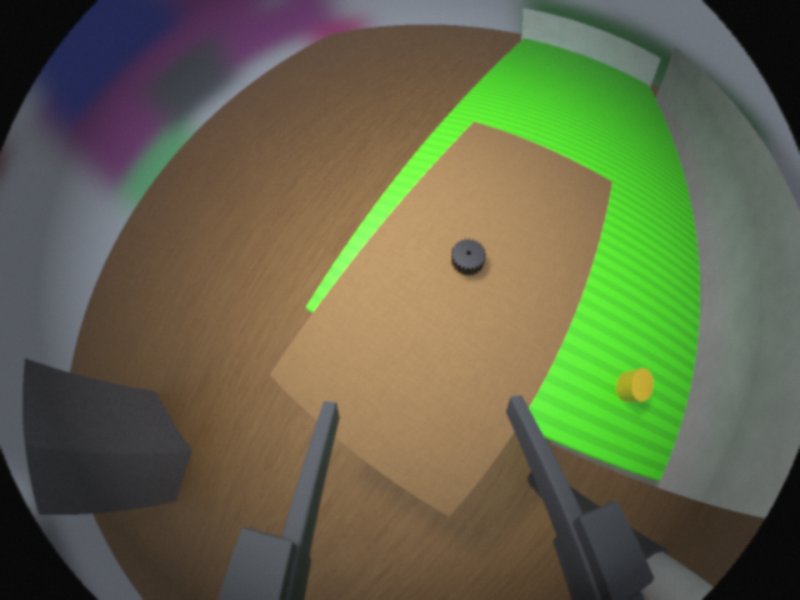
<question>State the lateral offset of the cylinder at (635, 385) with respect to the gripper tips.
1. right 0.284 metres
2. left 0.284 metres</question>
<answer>1</answer>
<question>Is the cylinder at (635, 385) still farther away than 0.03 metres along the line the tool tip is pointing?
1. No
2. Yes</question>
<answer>2</answer>
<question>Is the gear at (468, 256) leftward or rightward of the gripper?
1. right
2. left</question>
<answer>1</answer>
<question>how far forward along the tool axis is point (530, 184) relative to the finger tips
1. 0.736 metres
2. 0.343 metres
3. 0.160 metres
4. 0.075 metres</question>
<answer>2</answer>
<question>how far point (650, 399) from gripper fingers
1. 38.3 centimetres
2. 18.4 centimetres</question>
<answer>1</answer>
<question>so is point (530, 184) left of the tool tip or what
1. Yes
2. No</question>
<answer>2</answer>
